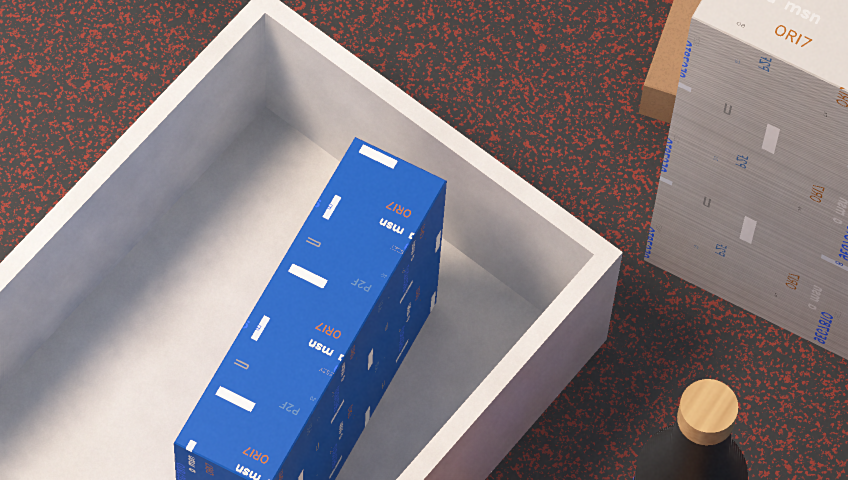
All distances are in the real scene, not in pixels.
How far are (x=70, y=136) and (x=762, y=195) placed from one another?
431mm

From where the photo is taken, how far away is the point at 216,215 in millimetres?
2346

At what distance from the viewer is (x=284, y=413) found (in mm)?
2117

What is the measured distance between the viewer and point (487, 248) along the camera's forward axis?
2310 millimetres

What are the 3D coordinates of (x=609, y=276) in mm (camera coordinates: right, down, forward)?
(103, 20, 2225)

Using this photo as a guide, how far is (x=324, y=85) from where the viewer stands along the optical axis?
229.3 cm

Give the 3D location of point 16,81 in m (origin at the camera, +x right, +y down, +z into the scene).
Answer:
(-0.243, -0.095, 2.382)

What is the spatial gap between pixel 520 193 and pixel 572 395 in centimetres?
14.4

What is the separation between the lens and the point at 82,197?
2218mm

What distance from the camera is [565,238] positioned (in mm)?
2224

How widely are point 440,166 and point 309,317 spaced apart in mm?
166

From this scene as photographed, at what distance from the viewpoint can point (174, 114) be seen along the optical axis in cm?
225.0

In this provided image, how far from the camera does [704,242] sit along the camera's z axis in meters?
2.286

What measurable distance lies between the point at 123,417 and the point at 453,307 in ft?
0.665

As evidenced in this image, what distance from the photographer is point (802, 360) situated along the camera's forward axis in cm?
232.2

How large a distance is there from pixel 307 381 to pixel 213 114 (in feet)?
0.791

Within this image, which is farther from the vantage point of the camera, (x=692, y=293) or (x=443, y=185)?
(x=692, y=293)

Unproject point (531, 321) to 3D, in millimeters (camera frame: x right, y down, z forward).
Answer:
(63, 47, 2323)

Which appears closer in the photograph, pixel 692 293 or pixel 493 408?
pixel 493 408

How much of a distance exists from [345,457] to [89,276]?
0.598ft
